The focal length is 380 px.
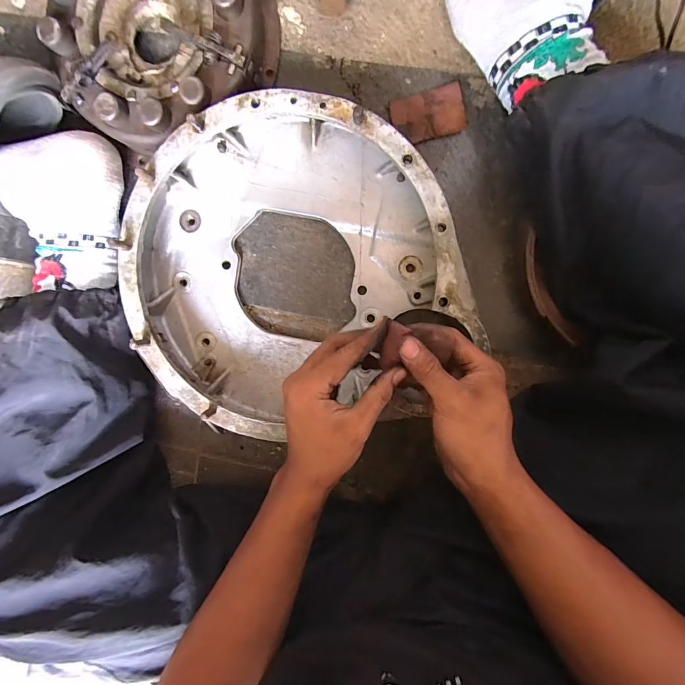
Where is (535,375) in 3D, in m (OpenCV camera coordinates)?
(0.230, 0.039, 0.450)

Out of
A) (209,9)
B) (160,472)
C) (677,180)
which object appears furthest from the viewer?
(160,472)

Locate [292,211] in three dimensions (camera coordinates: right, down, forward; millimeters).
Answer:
(-59, -153, 442)

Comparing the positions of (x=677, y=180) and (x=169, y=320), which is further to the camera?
(x=169, y=320)

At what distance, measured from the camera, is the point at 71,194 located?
0.407m

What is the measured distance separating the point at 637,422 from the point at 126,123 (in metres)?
0.578

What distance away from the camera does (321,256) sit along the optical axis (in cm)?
45.5

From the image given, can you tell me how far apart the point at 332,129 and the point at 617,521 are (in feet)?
1.514

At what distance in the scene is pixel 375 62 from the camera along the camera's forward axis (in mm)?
419

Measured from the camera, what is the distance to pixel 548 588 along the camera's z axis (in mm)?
276

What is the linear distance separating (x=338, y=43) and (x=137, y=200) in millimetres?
280

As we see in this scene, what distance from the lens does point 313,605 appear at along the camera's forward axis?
34.4 cm

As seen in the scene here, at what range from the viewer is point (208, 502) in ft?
1.430

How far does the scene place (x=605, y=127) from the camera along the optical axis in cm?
30.4

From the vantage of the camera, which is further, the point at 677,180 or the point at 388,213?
the point at 388,213

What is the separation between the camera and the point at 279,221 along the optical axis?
1.475 ft

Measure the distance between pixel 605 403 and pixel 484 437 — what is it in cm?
13.8

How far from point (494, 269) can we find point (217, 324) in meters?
0.338

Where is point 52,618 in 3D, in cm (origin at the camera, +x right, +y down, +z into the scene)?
(-28.3, 26.9, 36.8)

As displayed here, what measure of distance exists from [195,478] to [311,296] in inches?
11.60

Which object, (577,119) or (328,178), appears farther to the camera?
(328,178)

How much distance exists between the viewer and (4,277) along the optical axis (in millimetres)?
516

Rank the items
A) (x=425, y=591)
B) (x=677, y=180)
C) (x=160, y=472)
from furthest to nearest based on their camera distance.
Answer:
(x=160, y=472) → (x=425, y=591) → (x=677, y=180)
